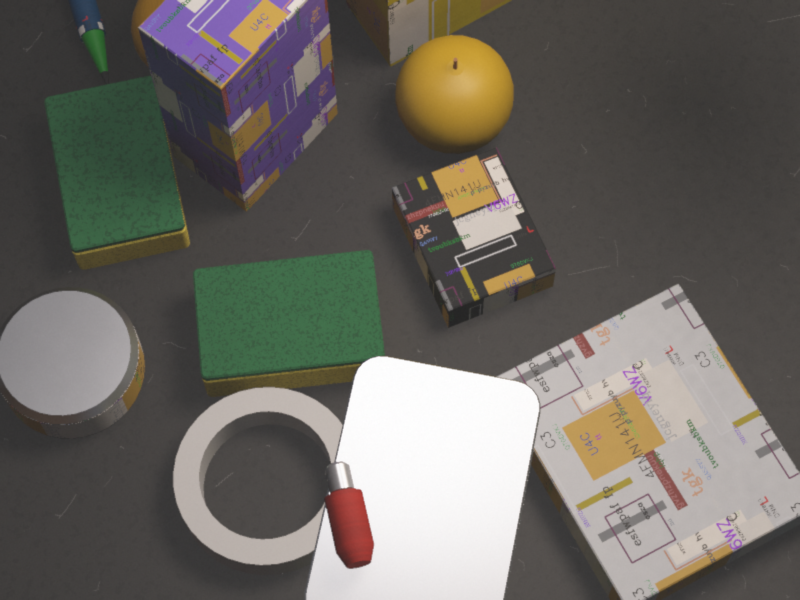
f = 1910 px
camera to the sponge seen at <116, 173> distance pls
Around 1151 millimetres.
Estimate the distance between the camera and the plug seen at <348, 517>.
Around 799 millimetres.
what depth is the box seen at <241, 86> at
Around 1050 millimetres.
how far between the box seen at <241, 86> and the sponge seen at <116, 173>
Around 138 millimetres.
